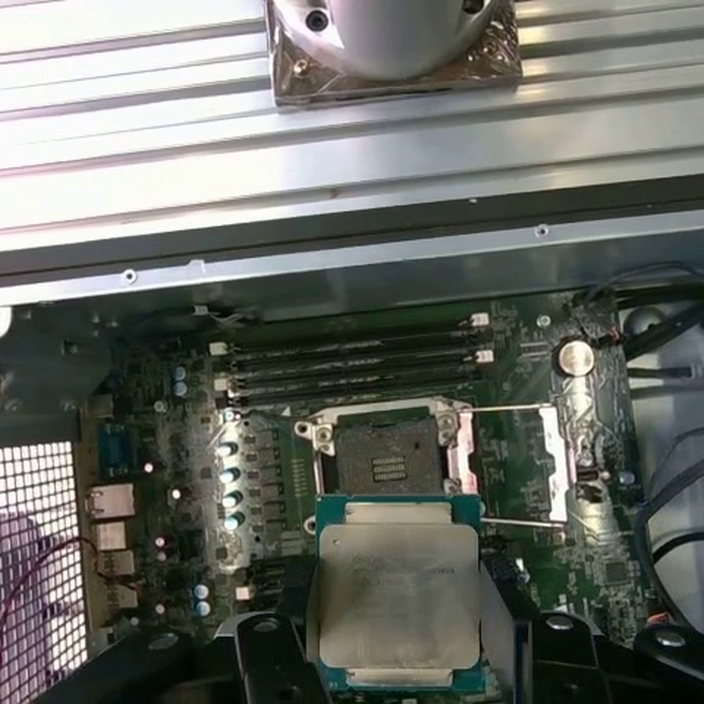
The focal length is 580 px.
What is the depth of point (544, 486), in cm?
33.1
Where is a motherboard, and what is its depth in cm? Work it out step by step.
Pixel: (228, 421)
Edges: (88, 500), (635, 464)
Apparent size = √((635 - 88)² + (500 - 464)²) = 548 px
Physical size ≈ 30.2 cm
Distance = focal length × physical size / apparent size = 580 × 30.2 / 548 = 32.0 cm
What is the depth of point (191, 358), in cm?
34.1
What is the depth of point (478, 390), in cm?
33.6
